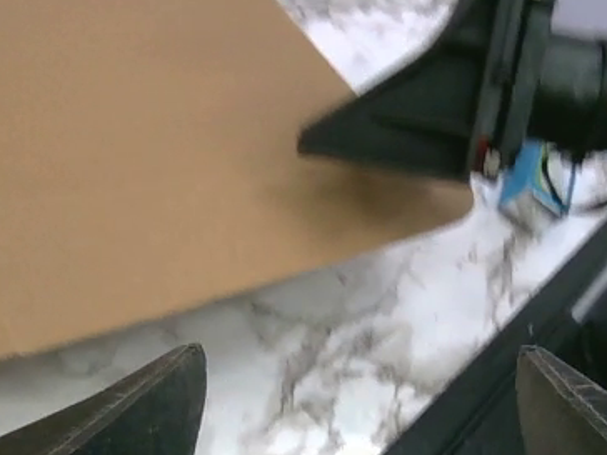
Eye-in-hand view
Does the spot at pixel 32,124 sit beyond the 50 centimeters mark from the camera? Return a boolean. False
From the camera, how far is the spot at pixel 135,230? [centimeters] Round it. 28 centimeters.
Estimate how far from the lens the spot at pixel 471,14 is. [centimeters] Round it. 28 centimeters.
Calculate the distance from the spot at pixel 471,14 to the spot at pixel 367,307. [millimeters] 241 millimeters.
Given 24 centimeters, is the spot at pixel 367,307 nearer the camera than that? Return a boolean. False
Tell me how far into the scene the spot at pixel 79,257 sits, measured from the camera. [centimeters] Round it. 26 centimeters.
